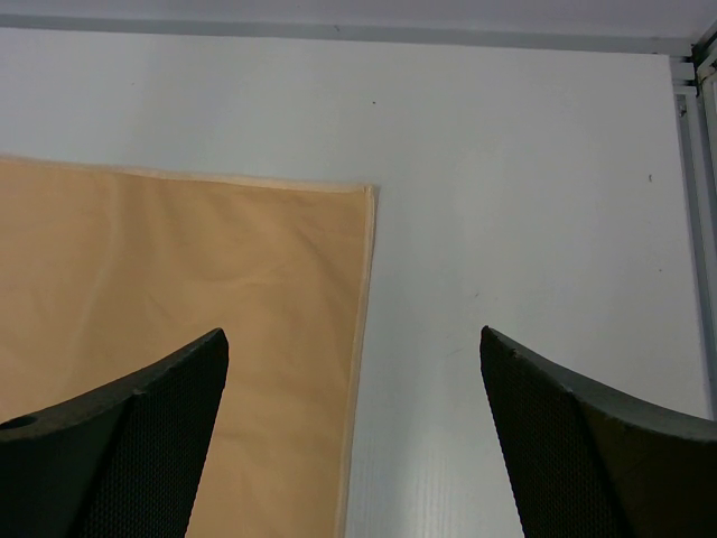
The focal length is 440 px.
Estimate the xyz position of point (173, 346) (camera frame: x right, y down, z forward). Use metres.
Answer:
(-0.161, 0.067, 0.382)

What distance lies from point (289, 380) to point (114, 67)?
39.8cm

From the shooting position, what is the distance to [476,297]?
0.379 m

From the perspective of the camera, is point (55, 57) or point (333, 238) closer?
point (333, 238)

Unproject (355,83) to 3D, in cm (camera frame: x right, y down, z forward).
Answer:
(-0.1, -19.4, 45.3)

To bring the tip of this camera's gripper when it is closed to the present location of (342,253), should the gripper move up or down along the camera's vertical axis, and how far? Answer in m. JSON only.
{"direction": "up", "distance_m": 0.036}

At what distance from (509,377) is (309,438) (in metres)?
0.270

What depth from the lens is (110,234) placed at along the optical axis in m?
0.419

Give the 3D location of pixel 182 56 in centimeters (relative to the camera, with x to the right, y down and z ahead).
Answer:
(-19.2, -23.6, 47.9)

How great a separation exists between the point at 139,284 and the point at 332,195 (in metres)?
0.196

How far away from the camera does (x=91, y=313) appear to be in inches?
15.64

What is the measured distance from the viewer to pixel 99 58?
486 mm

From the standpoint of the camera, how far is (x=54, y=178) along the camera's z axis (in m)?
0.442

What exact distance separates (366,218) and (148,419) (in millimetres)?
331

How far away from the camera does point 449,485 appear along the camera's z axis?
337mm

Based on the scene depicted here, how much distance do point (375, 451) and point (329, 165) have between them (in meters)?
0.261

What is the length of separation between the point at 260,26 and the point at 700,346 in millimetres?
531

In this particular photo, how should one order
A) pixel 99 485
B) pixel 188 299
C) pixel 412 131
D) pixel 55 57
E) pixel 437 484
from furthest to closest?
pixel 55 57 > pixel 412 131 > pixel 188 299 > pixel 437 484 > pixel 99 485

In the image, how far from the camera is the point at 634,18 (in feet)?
1.442

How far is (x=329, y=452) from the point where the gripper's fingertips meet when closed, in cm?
23.7

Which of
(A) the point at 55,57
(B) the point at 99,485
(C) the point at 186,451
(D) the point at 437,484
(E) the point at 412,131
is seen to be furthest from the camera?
(A) the point at 55,57

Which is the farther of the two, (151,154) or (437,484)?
(151,154)

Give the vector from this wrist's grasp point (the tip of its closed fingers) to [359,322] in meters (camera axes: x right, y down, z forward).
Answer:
(0.004, 0.024, 0.230)

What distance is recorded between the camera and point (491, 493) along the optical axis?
33.3 centimetres

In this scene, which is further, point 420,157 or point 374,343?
point 420,157

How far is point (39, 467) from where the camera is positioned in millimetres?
60

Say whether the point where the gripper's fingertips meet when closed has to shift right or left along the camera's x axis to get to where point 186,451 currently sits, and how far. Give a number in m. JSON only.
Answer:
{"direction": "left", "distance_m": 0.041}
